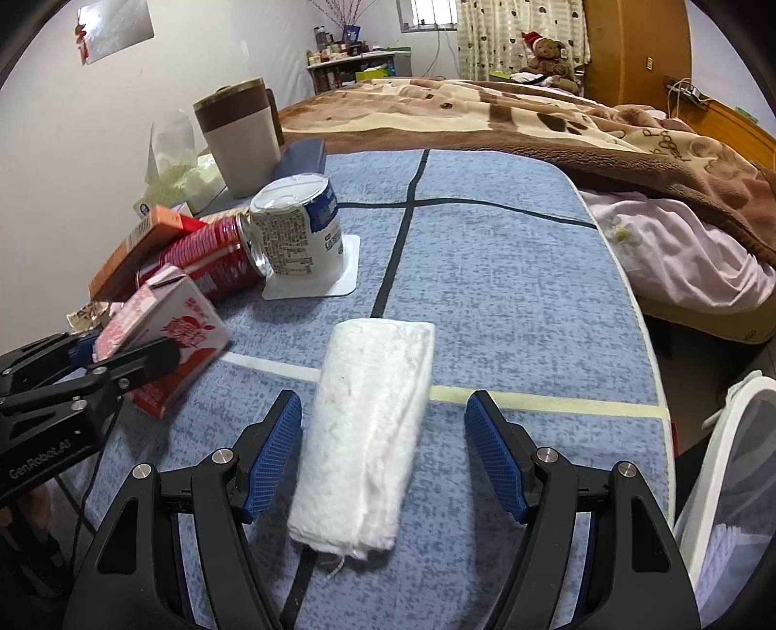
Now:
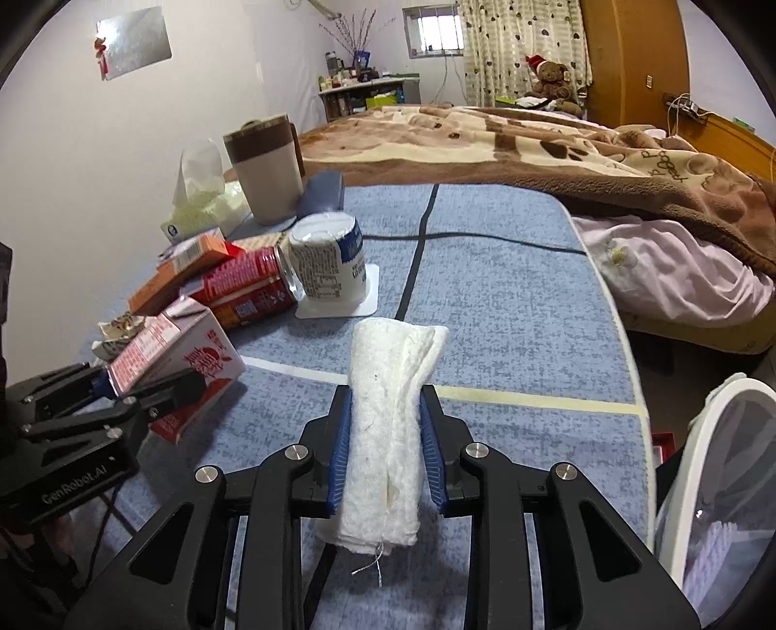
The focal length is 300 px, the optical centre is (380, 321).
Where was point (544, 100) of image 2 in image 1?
[540, 76]
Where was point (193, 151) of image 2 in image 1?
[163, 124]
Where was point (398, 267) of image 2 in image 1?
[382, 238]
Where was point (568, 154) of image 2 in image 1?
[566, 127]
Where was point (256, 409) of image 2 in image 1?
[216, 410]
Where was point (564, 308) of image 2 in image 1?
[576, 288]
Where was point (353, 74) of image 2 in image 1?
[342, 48]
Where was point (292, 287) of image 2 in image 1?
[258, 262]
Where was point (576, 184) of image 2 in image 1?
[578, 155]
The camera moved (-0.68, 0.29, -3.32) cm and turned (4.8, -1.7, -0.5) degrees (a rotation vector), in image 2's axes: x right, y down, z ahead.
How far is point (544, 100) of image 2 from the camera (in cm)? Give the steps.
In image 1: (540, 76)
Lens distortion: too large to triangulate
Estimated depth ≈ 145.8 cm
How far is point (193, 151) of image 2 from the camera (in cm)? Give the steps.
In image 1: (163, 124)
Lens distortion: too large to triangulate
Estimated depth ≈ 28.7 cm
